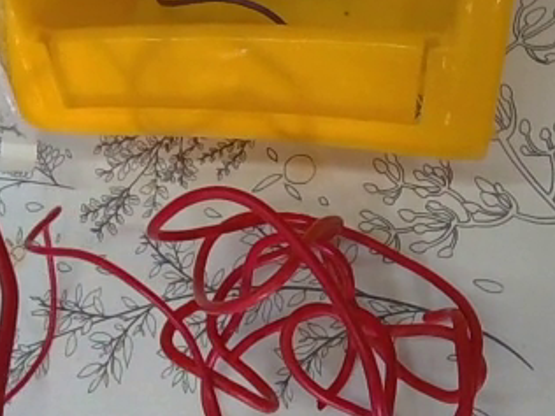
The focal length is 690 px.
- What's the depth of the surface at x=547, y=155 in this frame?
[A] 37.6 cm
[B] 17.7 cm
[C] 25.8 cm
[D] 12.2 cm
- B
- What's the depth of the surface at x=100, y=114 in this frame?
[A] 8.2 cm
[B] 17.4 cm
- B
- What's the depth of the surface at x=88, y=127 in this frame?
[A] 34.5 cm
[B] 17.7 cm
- B
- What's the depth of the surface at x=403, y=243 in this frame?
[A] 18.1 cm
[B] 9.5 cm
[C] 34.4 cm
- A
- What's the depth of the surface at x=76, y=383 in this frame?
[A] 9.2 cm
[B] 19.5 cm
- B
